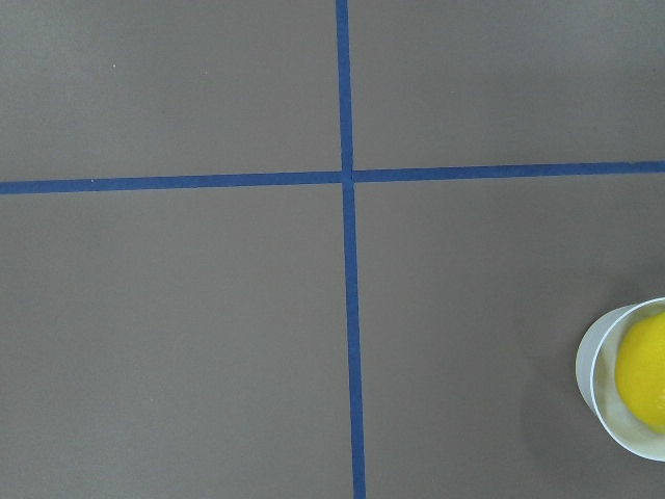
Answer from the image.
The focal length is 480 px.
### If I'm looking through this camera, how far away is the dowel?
I can't see the dowel here.

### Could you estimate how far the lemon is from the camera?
About 34.9 centimeters

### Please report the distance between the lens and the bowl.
About 34.6 centimeters

